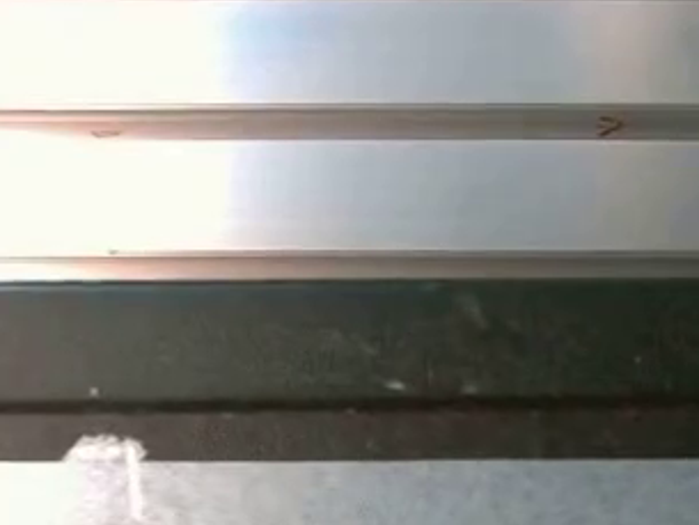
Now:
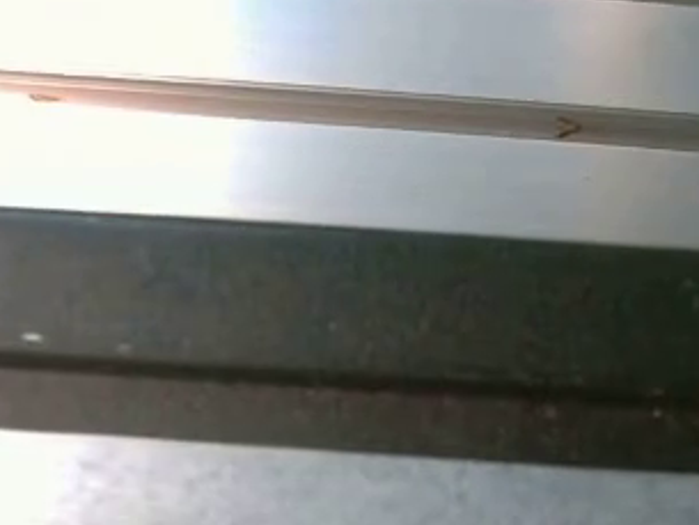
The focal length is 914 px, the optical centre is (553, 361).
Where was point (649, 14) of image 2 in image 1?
[677, 11]
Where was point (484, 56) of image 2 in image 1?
[526, 63]
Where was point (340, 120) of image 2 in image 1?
[393, 134]
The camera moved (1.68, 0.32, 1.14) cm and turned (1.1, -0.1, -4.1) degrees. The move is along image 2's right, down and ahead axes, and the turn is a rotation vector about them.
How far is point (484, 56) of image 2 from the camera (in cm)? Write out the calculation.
Same point in image 1: (526, 63)
Lens distortion: small
With the camera's turn undone = (526, 63) rotated by (-1.1, 0.1, 4.1) degrees = (548, 81)
Disparity in x = 548 − 484 = 64 px
Pixels from centre = 548 − 553 = -5 px
Depth = (focal length × move right − pixels from centre × move ahead) / disparity = (914 × 1.68 − (-5) × 1.14) / 64 = (1535.52 − (-5.7)) / 64 = 1541.22 / 64 = 24.1 cm
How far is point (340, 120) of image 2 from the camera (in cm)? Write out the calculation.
Same point in image 1: (393, 134)
Lens distortion: small
With the camera's turn undone = (393, 134) rotated by (-1.1, 0.1, 4.1) degrees = (411, 142)
Disparity in x = 411 − 340 = 71 px
Pixels from centre = 411 − 553 = -142 px
Depth = (focal length × move right − pixels from centre × move ahead) / disparity = (914 × 1.68 − (-142) × 1.14) / 71 = (1535.52 − (-161.88)) / 71 = 1697.4 / 71 = 23.9 cm
